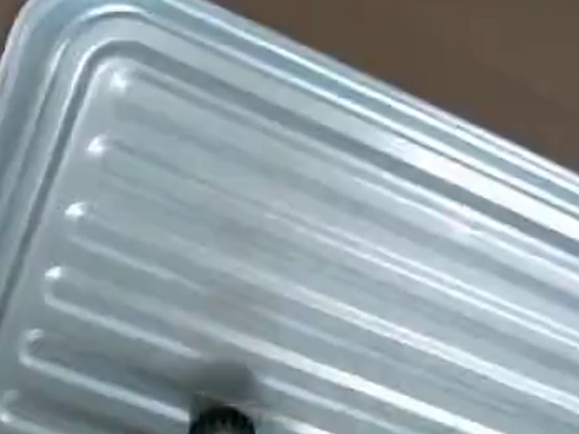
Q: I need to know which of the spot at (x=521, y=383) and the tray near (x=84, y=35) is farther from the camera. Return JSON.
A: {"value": "spot at (x=521, y=383)"}
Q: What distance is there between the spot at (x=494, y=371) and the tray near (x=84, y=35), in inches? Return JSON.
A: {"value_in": 6.2}
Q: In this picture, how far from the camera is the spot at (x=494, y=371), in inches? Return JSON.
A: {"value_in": 8.0}
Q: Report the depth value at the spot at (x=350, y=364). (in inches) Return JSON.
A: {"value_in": 7.8}
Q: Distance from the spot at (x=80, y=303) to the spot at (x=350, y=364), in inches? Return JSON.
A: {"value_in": 3.3}
